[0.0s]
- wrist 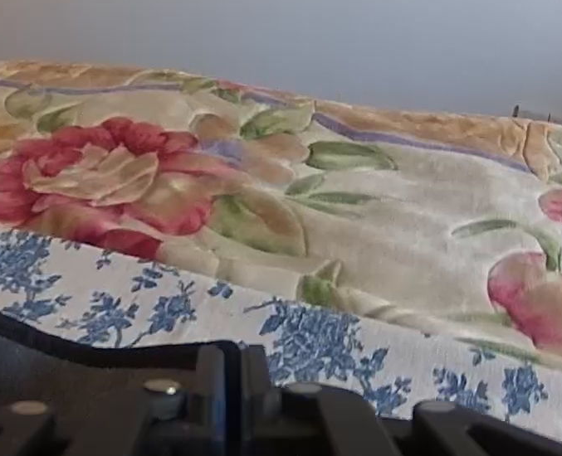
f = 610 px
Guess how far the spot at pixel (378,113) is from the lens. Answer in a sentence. The depth is 77 centimeters.
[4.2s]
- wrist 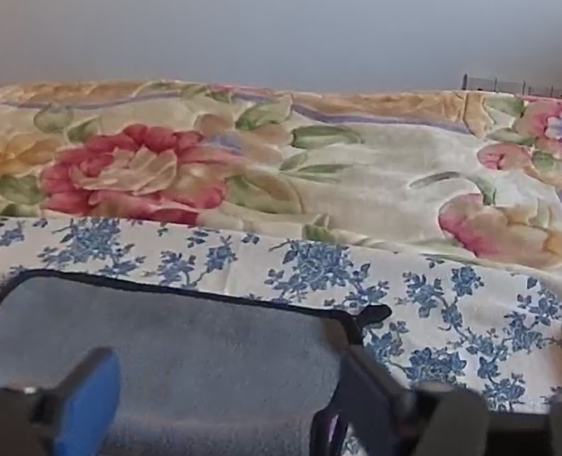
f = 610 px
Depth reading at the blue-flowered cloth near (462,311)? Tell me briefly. About 50 centimeters from the camera.
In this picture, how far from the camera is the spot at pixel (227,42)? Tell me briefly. Roughly 172 centimeters.
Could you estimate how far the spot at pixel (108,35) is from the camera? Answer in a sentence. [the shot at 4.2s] The depth is 177 centimeters.
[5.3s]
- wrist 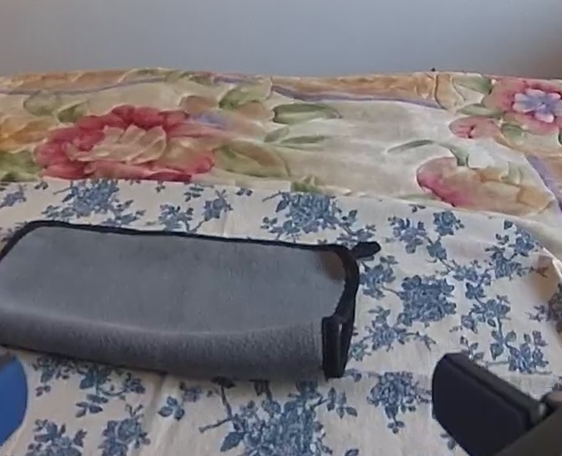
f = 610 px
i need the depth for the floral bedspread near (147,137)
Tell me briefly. 84 centimeters, roughly.
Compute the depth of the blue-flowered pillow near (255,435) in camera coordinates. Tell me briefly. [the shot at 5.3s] Around 35 centimeters.
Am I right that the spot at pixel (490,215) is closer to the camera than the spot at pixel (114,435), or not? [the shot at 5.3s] No
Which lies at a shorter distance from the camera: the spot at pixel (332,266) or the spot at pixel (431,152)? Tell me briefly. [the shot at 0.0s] Going with the spot at pixel (332,266).
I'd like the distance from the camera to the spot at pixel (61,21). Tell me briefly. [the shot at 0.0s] Somewhere near 167 centimeters.
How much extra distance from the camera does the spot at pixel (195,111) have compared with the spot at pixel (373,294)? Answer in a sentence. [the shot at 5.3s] Depth difference is 43 centimeters.
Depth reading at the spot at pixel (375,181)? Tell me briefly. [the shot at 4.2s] Close to 76 centimeters.
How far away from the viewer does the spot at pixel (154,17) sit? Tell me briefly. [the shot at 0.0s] Somewhere near 159 centimeters.
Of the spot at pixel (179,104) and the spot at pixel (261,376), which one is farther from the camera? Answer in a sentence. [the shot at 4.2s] The spot at pixel (179,104) lies farther out.
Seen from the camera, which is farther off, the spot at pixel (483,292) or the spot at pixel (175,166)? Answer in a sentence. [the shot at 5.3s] The spot at pixel (175,166) is further away.
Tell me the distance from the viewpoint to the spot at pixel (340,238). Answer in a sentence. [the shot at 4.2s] The depth is 62 centimeters.
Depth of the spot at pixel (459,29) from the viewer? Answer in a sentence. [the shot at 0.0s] It's about 140 centimeters away.
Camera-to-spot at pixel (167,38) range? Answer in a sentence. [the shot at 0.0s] That's 162 centimeters.
